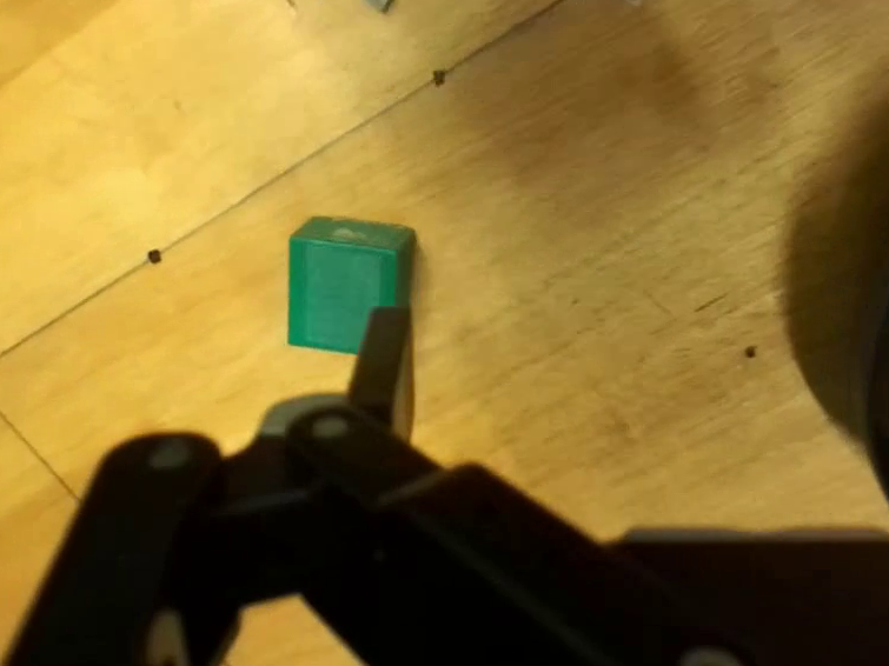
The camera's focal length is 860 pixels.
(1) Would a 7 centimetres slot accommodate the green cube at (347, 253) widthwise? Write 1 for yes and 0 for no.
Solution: 1
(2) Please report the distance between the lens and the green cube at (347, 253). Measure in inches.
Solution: Somewhere near 10.5 inches.
